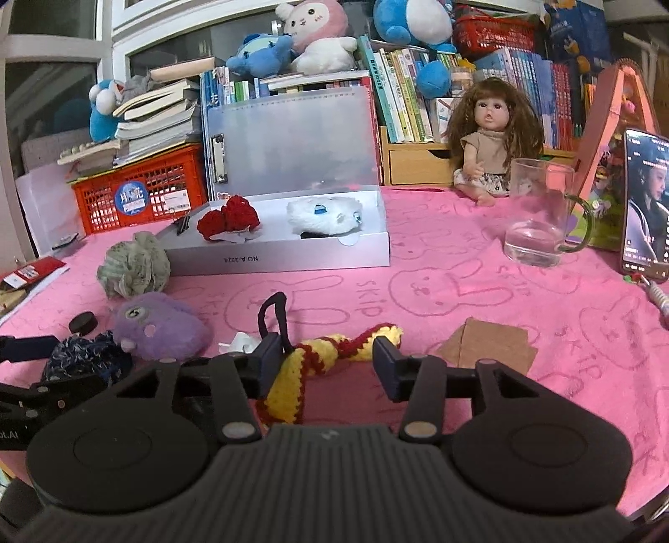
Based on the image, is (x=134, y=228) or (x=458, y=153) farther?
(x=134, y=228)

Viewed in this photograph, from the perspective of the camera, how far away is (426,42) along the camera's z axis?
0.530m

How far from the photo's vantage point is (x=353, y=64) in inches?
22.07

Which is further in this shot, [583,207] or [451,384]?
[583,207]

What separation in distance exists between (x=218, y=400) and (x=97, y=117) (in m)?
0.796

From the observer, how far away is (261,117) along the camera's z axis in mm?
541

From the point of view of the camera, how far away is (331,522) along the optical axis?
34 mm

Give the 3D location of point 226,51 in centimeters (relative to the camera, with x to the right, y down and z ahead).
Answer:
(-29.7, -61.1, 69.5)

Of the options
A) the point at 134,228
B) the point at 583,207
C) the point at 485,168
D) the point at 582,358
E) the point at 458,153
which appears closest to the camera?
the point at 582,358

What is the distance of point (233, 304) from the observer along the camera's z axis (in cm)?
26.3

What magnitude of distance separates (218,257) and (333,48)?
1.733ft

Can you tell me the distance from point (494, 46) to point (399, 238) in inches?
22.44

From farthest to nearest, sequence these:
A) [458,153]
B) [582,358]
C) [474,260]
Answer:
[458,153] → [474,260] → [582,358]

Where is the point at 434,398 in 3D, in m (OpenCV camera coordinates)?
(0.025, 0.033, 0.069)

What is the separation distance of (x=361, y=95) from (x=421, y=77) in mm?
137

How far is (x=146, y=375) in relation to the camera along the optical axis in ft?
0.246

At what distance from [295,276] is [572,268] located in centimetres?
28.5

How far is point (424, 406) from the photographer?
0.066m

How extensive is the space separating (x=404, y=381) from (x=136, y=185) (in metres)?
0.698

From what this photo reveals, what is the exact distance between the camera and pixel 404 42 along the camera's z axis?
1.703 ft

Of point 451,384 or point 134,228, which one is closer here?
point 451,384

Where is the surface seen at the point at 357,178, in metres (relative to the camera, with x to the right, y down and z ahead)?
(0.050, -0.168, 0.576)

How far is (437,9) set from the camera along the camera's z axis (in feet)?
1.599
